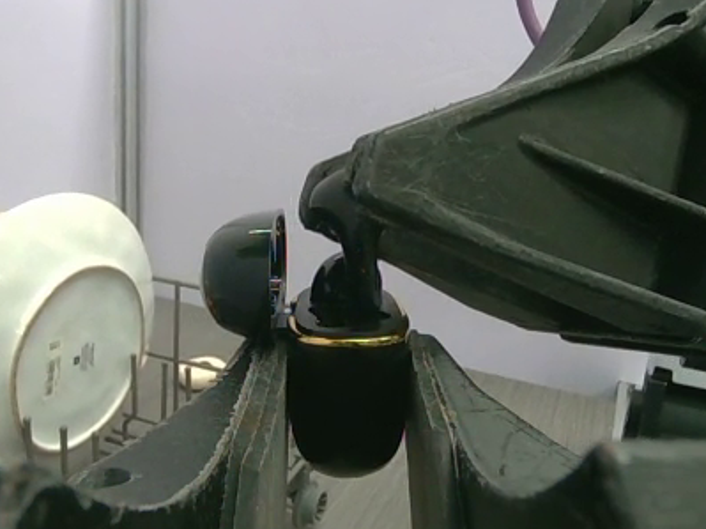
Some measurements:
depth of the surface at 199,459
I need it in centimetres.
around 8.1 centimetres

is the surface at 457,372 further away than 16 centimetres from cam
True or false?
false

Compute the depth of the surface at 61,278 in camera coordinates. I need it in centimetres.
around 42.8 centimetres

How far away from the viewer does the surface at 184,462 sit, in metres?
around 0.079 metres

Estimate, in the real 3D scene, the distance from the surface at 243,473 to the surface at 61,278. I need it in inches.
around 15.1 inches

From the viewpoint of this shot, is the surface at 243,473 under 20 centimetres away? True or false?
true

